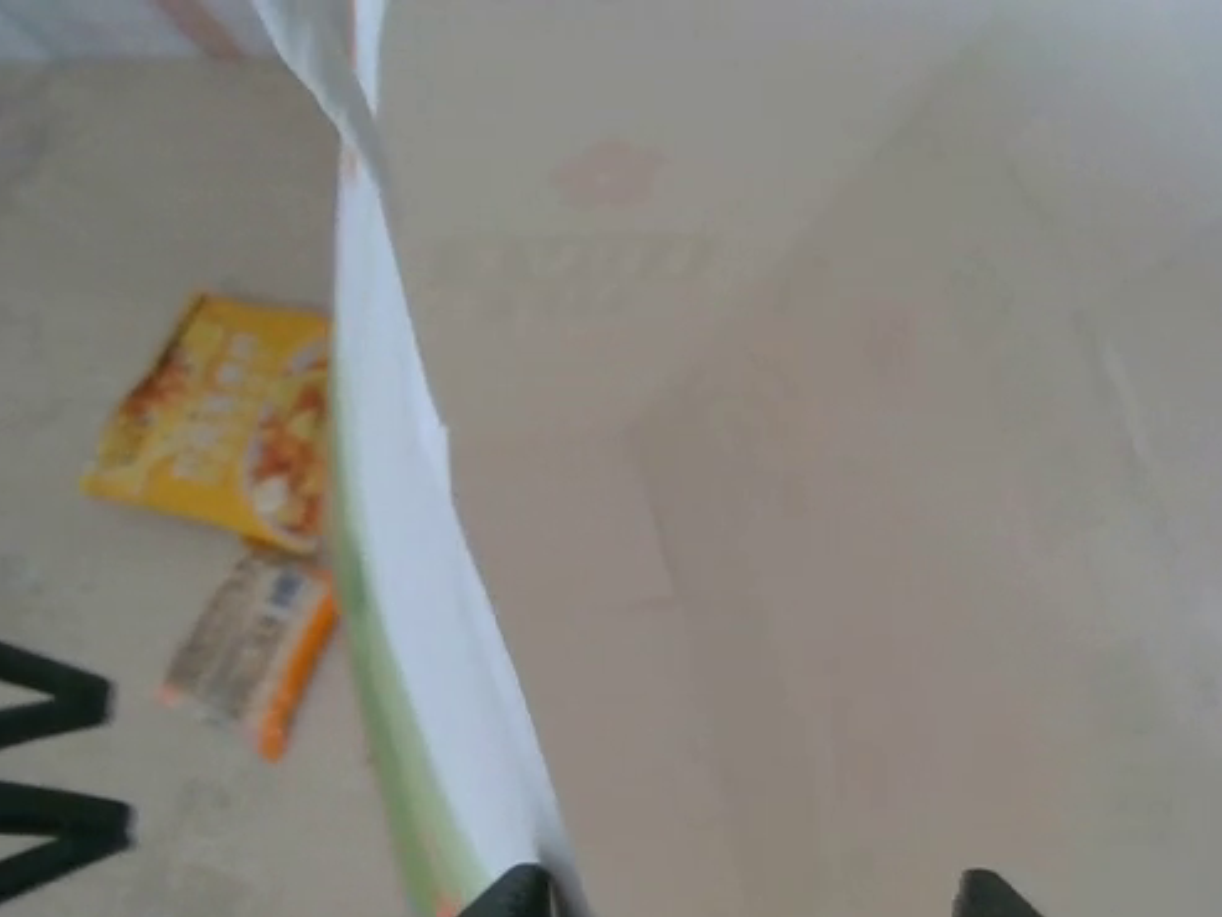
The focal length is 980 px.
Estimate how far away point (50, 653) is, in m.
0.546
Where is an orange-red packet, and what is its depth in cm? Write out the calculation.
Location: (244, 662)
Endpoints: (221, 723), (288, 555)
Span in the image = sqrt((288 - 221)^2 + (723 - 555)^2) = 181 px
Actual span: about 9.2 cm
Distance from the camera = focal length * actual span / span in the image = 980 * 9.2 / 181 = 49.8 cm
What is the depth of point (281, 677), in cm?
48.9
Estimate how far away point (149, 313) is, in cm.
59.2
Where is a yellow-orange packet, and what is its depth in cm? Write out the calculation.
Location: (216, 439)
Endpoints: (198, 520), (258, 305)
Span in the image = sqrt((258 - 198)^2 + (520 - 305)^2) = 223 px
Actual span: about 12.8 cm
Distance from the camera = focal length * actual span / span in the image = 980 * 12.8 / 223 = 56.3 cm
